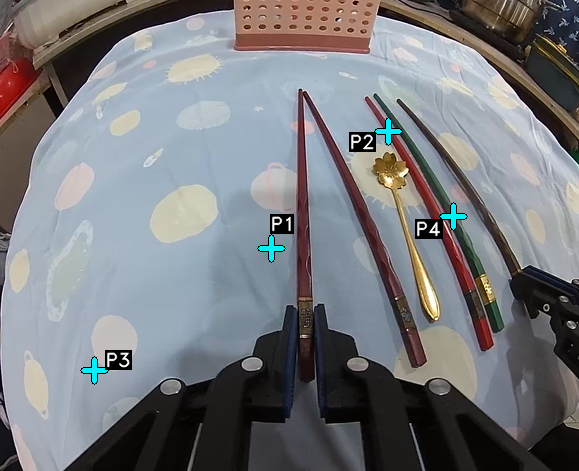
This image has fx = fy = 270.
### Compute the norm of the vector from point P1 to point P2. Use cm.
14.8 cm.

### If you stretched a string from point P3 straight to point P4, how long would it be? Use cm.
25.1 cm.

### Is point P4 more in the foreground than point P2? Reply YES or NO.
YES.

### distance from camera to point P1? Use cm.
14.9 cm.

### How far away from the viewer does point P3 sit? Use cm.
10.3 cm.

